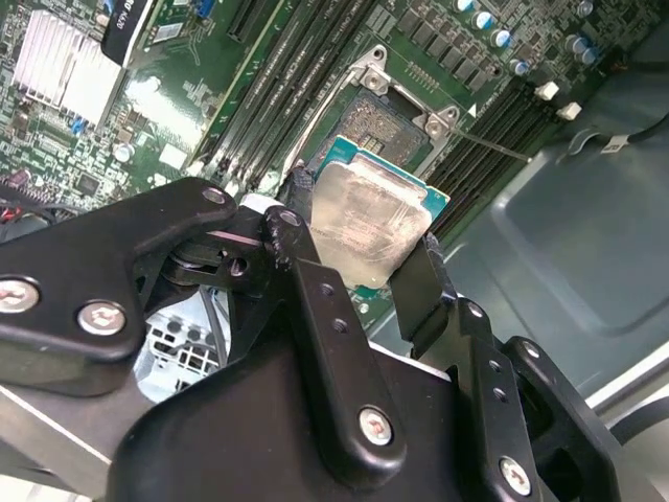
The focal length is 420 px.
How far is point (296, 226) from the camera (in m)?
0.111
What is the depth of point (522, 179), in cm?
26.7
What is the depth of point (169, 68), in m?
0.222
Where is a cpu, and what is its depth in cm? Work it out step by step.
Pixel: (367, 214)
Edges: (312, 192), (412, 249)
Size in pixels = √((412 - 312)² + (249 - 192)²) = 115 px
Real size ≈ 4.2 cm
Depth = focal length × real size / size in pixels = 420 × 4.2 / 115 = 15.3 cm
